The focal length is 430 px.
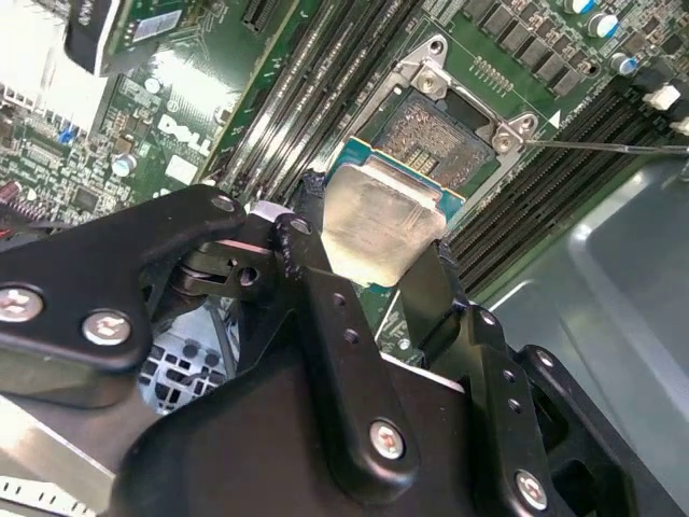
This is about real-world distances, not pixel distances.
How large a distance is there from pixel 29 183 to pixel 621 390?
0.958 ft

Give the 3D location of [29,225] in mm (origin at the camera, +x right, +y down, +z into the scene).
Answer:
(-165, -16, 223)

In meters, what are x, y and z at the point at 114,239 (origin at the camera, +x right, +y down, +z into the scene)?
(-0.041, -0.003, 0.076)

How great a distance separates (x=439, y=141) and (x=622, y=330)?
11.4 cm

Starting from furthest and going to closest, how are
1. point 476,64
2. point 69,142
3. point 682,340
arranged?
point 69,142 > point 476,64 > point 682,340

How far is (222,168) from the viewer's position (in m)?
0.202

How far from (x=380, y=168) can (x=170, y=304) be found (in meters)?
0.076

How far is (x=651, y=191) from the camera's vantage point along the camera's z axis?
0.667 ft

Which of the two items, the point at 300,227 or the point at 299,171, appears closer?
the point at 300,227

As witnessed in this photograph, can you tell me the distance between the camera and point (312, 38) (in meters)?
0.176

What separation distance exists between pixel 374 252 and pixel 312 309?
7.5 centimetres

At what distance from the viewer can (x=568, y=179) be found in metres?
0.208

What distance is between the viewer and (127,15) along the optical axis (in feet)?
0.379

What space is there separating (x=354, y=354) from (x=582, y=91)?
178mm

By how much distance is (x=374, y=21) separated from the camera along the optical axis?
17.2 cm

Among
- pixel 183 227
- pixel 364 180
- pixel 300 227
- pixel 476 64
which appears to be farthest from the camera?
pixel 476 64

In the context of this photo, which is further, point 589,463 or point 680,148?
point 680,148

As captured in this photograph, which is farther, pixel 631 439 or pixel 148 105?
pixel 148 105

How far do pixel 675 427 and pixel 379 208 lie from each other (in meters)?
0.127

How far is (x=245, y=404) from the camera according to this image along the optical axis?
0.208 feet

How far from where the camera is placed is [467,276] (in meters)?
0.246

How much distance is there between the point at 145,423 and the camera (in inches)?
2.40

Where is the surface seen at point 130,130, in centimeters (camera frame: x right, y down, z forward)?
(-10.0, -5.9, 20.0)
